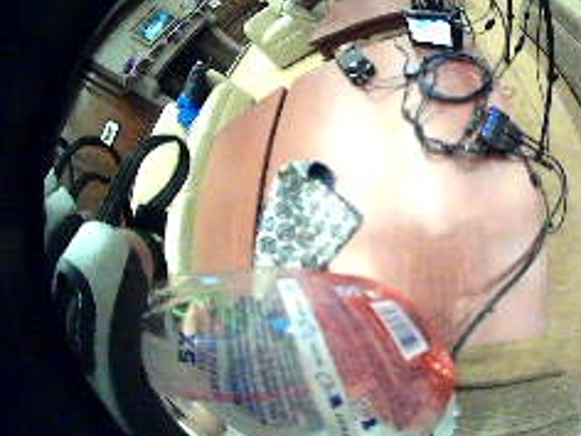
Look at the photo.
Q: Who's farther from the camera here, the point at <429, 314> or the point at <358, 262>?
A: the point at <358, 262>
B: the point at <429, 314>
A: A
Q: Farther one, the point at <326, 254> or the point at <212, 203>?
A: the point at <212, 203>
B: the point at <326, 254>
A: A
Q: I'd like the distance from the camera to the point at <392, 43>.
A: 330 mm
B: 608 mm
C: 1121 mm
A: A
Q: What's the camera depth reading for the point at <323, 222>?
A: 665 mm
B: 365 mm
C: 1210 mm
A: B
Q: Report the point-to-point distance between the point at <326, 254> and the point at <429, 314>.
A: 347 mm
B: 81 mm
C: 131 mm
D: 213 mm
A: D
Q: Say the depth of the point at <404, 72>.
A: 288 mm
B: 191 mm
A: A
Q: Roughly how far is the point at <358, 262> from the point at <323, 222> in the actual scene?
A: 203 mm
B: 101 mm
C: 51 mm
D: 25 mm
A: B
